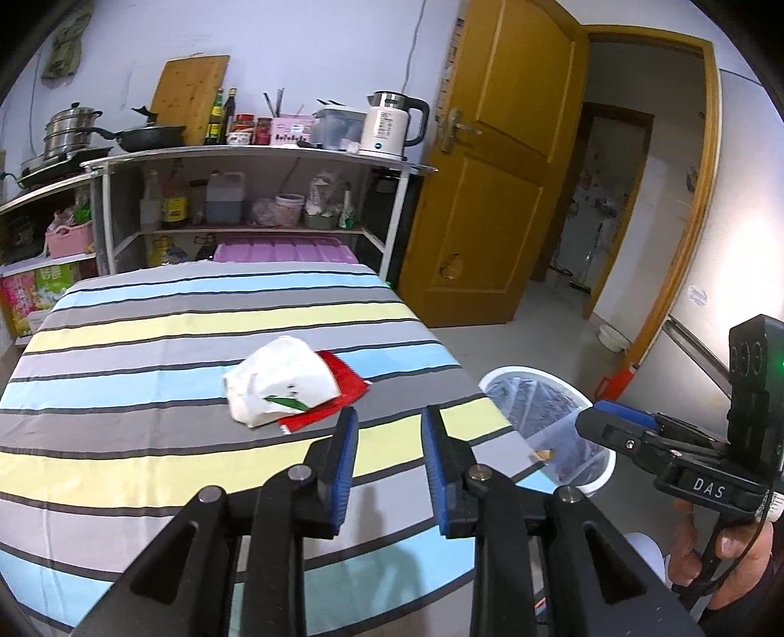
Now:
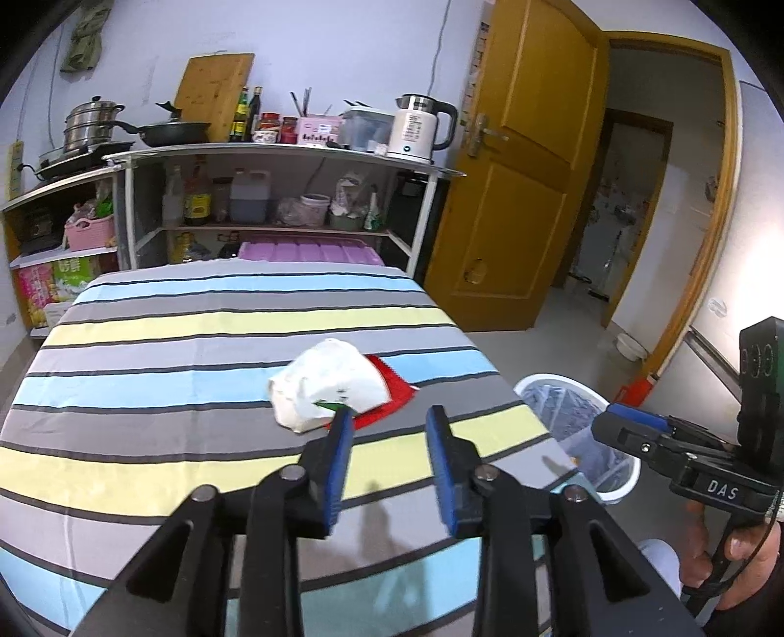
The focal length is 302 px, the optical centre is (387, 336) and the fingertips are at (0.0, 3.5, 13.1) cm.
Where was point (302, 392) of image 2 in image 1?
[252, 388]
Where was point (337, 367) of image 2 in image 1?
[287, 363]
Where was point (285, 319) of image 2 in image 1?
[247, 318]
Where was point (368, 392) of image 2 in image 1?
[318, 387]
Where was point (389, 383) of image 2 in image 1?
[340, 379]
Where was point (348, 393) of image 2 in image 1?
[297, 388]
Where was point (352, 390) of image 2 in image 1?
[301, 385]
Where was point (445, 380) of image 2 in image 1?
[401, 375]
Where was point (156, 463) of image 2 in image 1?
[123, 458]
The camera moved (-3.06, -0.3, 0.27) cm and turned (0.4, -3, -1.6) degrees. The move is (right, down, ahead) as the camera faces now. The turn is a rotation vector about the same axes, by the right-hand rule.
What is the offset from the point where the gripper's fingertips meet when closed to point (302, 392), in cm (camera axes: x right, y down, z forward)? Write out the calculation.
Match in image 1: (252, 388)
Lens distortion: too large to triangulate
Depth ≈ 22.0 cm
Right of the camera ≈ -6.4 cm
Down from the camera ≈ 4.3 cm
From the fingertips = (right, down, depth) - fingertips = (-6.4, 4.3, 22.0) - (0.0, 3.5, 13.1) = (-6.4, 0.8, 8.9) cm
If I closed now, would that point be between the fingertips? no
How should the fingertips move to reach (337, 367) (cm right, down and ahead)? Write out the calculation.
Match in image 1: (287, 363)
Lens distortion: too large to triangulate
Depth ≈ 24.5 cm
Right of the camera = (x - centre x) × depth / focal length = (337 - 387) × 24.5 / 302 = -4.1 cm
Down from the camera = (y - centre y) × depth / focal length = (367 - 336) × 24.5 / 302 = 2.5 cm
From the fingertips = (right, down, depth) - fingertips = (-4.1, 2.5, 24.5) - (0.0, 3.5, 13.1) = (-4.1, -1.0, 11.4) cm
If I closed now, would that point be between the fingertips? no
